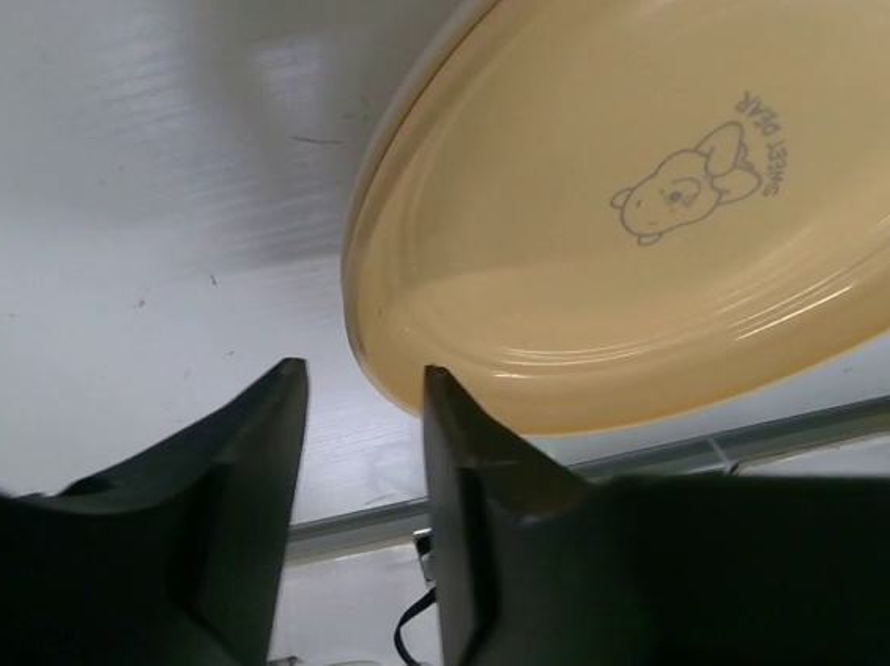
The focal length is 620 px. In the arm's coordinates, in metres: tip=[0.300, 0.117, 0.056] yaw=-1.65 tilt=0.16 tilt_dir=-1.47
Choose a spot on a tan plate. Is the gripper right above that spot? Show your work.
Tan plate: pixel (623, 214)
Where the gripper would land: (355, 341)
Offset right in the image ≈ 0.075 m
Offset up in the image ≈ 0.015 m
Image right, in the arm's axes = (cos(yaw), sin(yaw)) = (cos(-1.65), sin(-1.65)) = (-0.079, -0.997)
Image up, in the arm's axes = (-sin(yaw), cos(yaw)) = (0.997, -0.079)
Move = offset right * image right + offset up * image up = 0.075 * (-0.079, -0.997) + 0.015 * (0.997, -0.079) = (0.009, -0.076) m
Goal = tip + move = (0.300, 0.117) + (0.009, -0.076) = (0.309, 0.041) m
Length of the move = sqrt(0.009^2 + (-0.076)^2) = 0.077 m
Lined up (within 0.02 m)? 0.077 >= 0.02, so no
